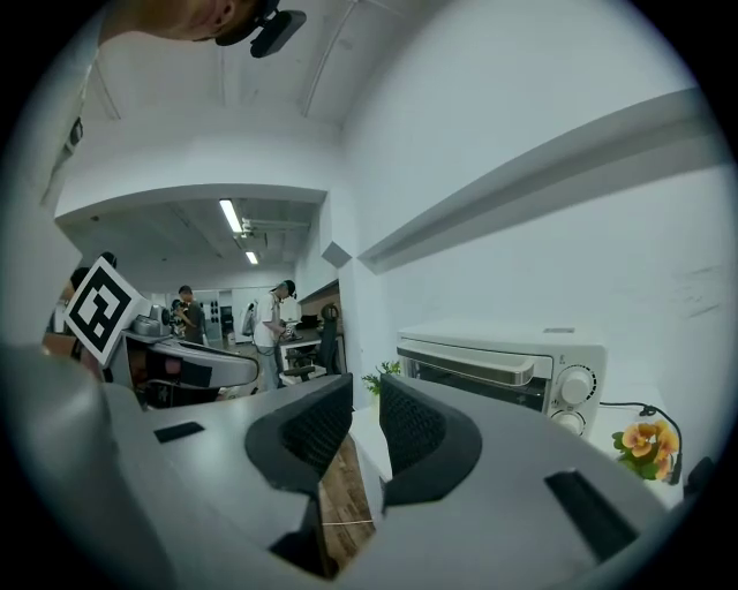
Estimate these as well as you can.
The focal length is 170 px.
I'd like the distance from the camera to the surface at column 293, row 145. (Unit: feet) Number only.

4.2

Who's closer to the camera, the surface at column 302, row 158 or the surface at column 227, row 227?

surface at column 302, row 158

Which is at less depth: the surface at column 226, row 196 or the surface at column 393, row 181?

surface at column 393, row 181

